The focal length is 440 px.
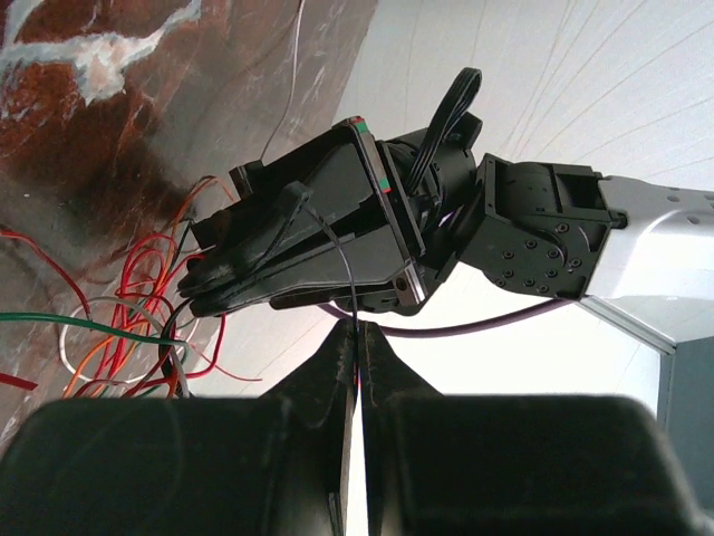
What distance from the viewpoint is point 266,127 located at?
327mm

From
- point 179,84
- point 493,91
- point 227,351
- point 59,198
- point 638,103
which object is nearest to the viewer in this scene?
point 59,198

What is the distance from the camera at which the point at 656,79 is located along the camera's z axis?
0.494m

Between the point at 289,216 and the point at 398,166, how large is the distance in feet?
0.322

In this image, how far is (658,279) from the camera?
24.7cm

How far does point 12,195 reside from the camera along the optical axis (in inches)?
4.47

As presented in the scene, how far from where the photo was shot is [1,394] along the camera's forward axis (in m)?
0.165

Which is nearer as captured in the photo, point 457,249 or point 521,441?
point 521,441

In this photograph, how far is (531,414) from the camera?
33 millimetres

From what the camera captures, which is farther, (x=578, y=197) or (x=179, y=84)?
(x=578, y=197)

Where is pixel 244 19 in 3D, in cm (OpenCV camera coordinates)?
(-5.1, -11.2, 19.2)

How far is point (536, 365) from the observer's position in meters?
0.796

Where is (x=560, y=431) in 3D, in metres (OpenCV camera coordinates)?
(0.015, 0.012, 0.032)

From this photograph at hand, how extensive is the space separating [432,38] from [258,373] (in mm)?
533

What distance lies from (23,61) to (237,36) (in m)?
0.116

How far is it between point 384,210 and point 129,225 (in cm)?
11.2

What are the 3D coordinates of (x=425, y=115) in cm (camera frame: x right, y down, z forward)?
(9.8, -23.2, 65.3)

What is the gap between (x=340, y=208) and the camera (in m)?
0.156

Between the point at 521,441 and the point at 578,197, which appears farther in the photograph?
the point at 578,197

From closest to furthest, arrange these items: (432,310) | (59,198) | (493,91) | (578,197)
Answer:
1. (59,198)
2. (578,197)
3. (493,91)
4. (432,310)

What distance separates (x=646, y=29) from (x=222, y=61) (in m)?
0.485

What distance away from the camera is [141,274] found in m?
0.237

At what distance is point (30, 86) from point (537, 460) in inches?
4.98
